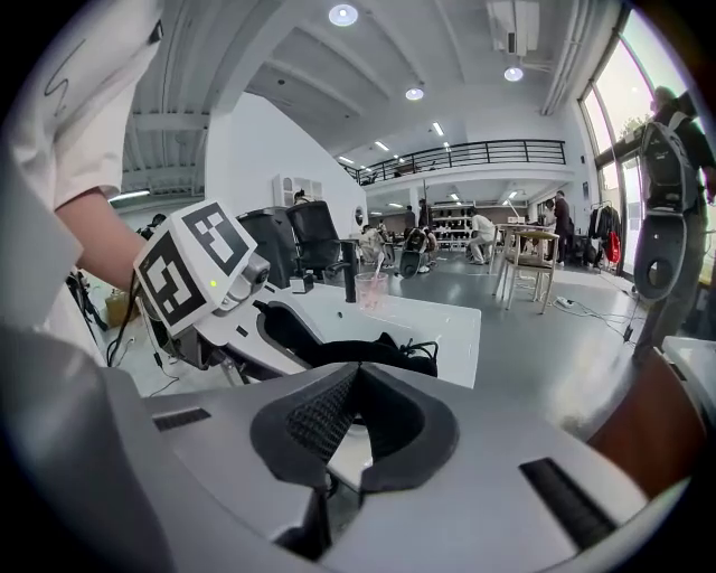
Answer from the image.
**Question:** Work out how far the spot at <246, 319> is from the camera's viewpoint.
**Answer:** approx. 12.9cm

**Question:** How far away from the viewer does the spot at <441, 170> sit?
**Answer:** approx. 435.3cm

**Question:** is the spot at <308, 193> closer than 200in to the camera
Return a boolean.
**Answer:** true

